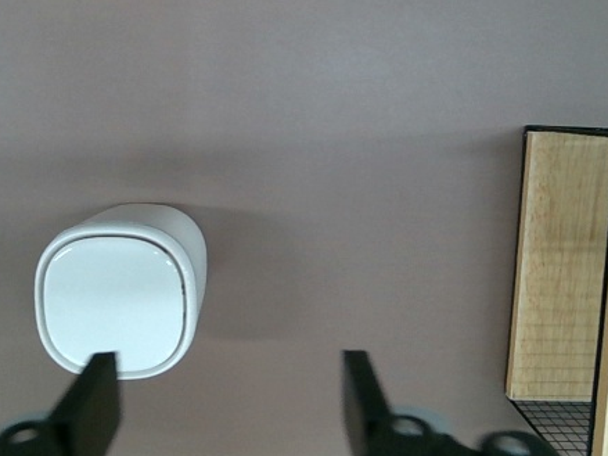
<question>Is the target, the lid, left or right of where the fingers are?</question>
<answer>Left</answer>
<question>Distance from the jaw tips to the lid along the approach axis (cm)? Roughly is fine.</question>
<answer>27 centimeters</answer>
